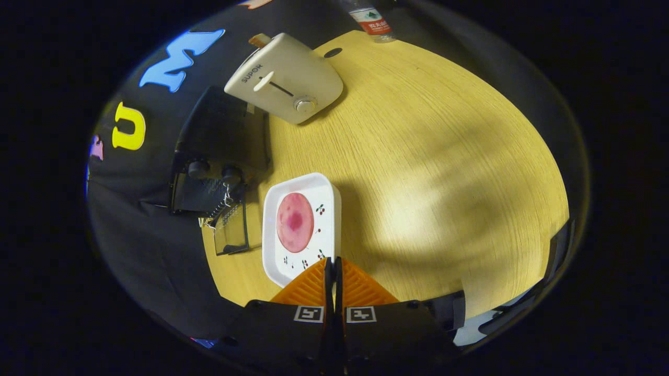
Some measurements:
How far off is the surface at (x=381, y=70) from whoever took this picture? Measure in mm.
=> 237 millimetres
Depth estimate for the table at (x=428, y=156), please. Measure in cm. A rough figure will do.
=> 16 centimetres
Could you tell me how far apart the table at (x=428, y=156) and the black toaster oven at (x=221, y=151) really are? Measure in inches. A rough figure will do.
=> 12 inches
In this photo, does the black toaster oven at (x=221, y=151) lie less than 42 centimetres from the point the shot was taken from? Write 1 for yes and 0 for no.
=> 1
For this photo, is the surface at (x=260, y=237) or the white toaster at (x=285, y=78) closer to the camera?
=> The white toaster at (x=285, y=78)
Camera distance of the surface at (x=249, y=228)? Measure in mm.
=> 316 millimetres
